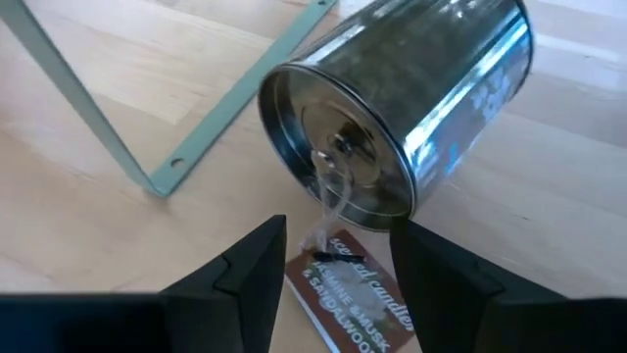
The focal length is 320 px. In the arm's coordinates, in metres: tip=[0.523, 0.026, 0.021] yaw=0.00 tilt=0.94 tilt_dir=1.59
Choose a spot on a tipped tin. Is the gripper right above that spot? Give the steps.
Tipped tin: at (402, 109)
Where the gripper would land: (338, 260)
Gap right in the image ≈ 0.017 m
Gap up in the image ≈ 0.024 m
Image right, in the arm's axes = (cos(yaw), sin(yaw)) = (cos(0.00), sin(0.00)) = (1.000, 0.000)
Image up, in the arm's axes = (-sin(yaw), cos(yaw)) = (0.000, 1.000)
Move = gap right × image right + gap up × image up = 0.017 × (1.000, 0.000) + 0.024 × (0.000, 1.000) = (0.017, 0.024) m
Target = tip + move = (0.523, 0.026) + (0.017, 0.024) = (0.540, 0.050) m
Length of the move = √(0.017² + 0.024²) = 0.029 m
Lined up (within 0.02 m)? 0.029 ≥ 0.02, so no
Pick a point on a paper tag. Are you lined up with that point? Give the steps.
Paper tag: at (348, 295)
Where the gripper would land: (338, 260)
Gap right in the image ≈ 0.003 m
Gap up in the image ≈ -0.015 m
Image right, in the arm's axes = (cos(yaw), sin(yaw)) = (cos(0.00), sin(0.00)) = (1.000, 0.000)
Image up, in the arm's axes = (-sin(yaw), cos(yaw)) = (0.000, 1.000)
Move = gap right × image right + gap up × image up = 0.003 × (1.000, 0.000) + (-0.015) × (0.000, 1.000) = (0.003, -0.015) m
Target = tip + move = (0.523, 0.026) + (0.003, -0.015) = (0.526, 0.011) m
Length of the move = √(0.003² + (-0.015)²) = 0.015 m
Lined up (within 0.02 m)? 0.015 < 0.02, so yes
